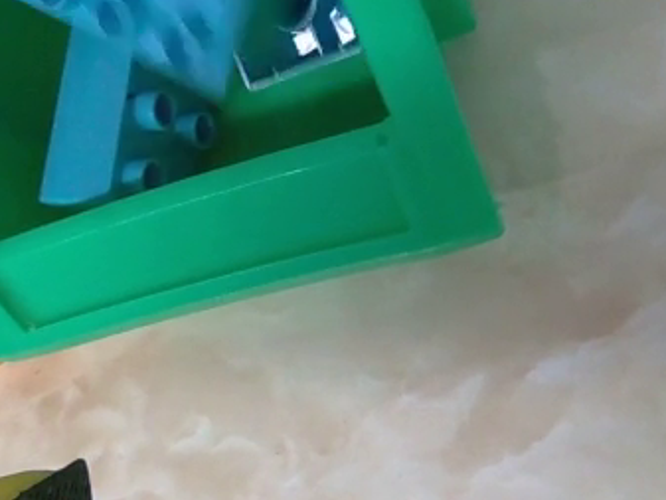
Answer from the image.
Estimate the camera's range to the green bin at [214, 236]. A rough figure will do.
150 mm.
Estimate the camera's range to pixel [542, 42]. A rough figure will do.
169 mm.
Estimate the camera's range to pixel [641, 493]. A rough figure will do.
148 mm.
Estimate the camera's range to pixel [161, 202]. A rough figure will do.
149 mm.
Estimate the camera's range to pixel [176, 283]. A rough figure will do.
158 mm.
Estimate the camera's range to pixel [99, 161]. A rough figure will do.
171 mm.
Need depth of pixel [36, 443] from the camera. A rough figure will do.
214 mm.
